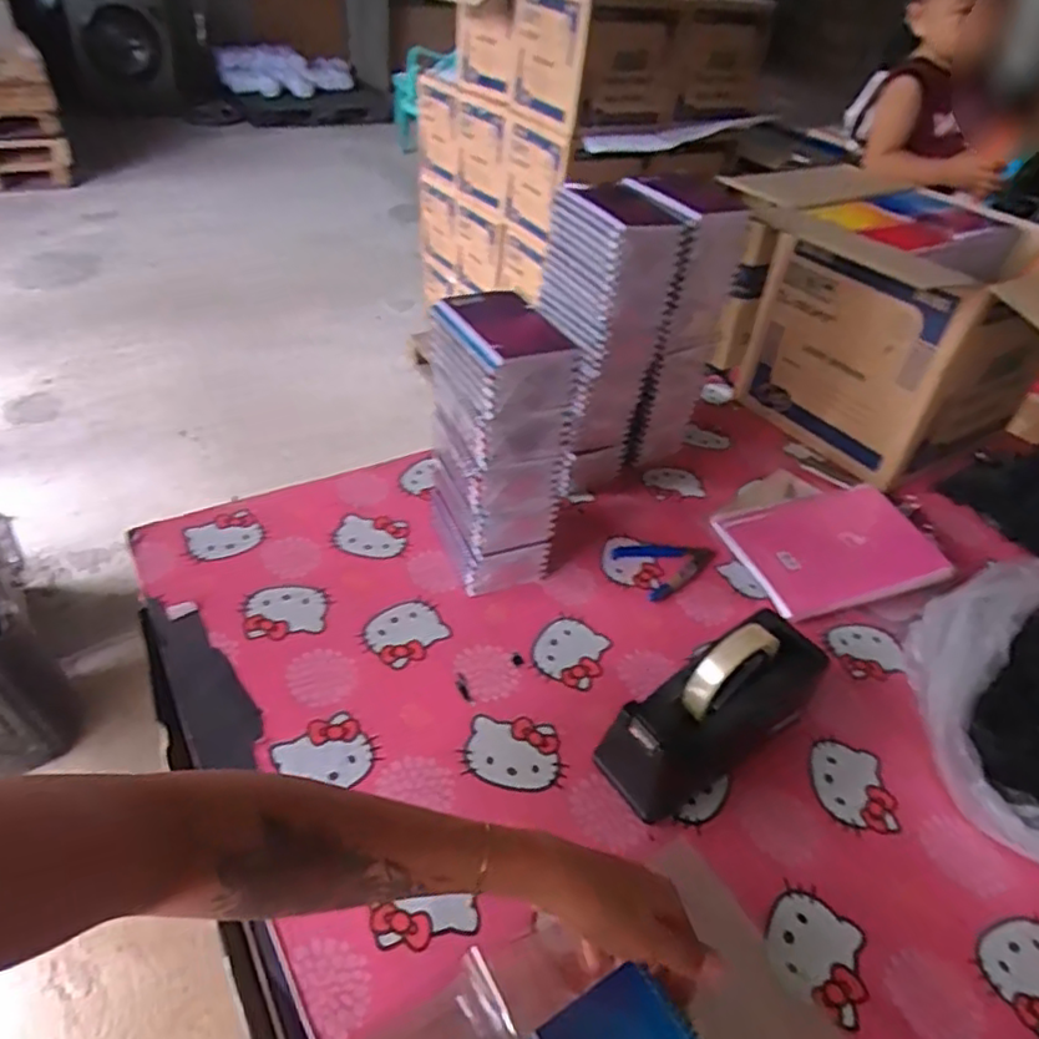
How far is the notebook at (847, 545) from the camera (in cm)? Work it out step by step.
Edges: (711, 520), (953, 574)
Physical size: about 29.5 cm
Apparent size = sqrt((953 - 711)^2 + (574 - 520)^2) = 248 px
Focal length: about 730 px
Distance from the camera = focal length * physical size / apparent size = 730 * 29.5 / 248 = 86.8 cm
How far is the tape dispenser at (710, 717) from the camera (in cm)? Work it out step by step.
Edges: (614, 786), (809, 639)
Physical size: about 21.0 cm
Apparent size = sqrt((809 - 614)^2 + (786 - 639)^2) = 244 px
Distance from the camera = focal length * physical size / apparent size = 730 * 21.0 / 244 = 62.8 cm
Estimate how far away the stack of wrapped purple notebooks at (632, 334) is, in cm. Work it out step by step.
Edges: (654, 177), (601, 486)
Physical size: about 38.6 cm
Apparent size = sqrt((654 - 601)^2 + (486 - 177)^2) = 314 px
Distance from the camera = focal length * physical size / apparent size = 730 * 38.6 / 314 = 89.7 cm
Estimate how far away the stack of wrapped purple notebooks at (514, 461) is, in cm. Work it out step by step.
Edges: (504, 292), (504, 589)
Physical size: about 31.3 cm
Apparent size = 589 - 292 = 297 px
Distance from the camera = focal length * physical size / apparent size = 730 * 31.3 / 297 = 76.9 cm
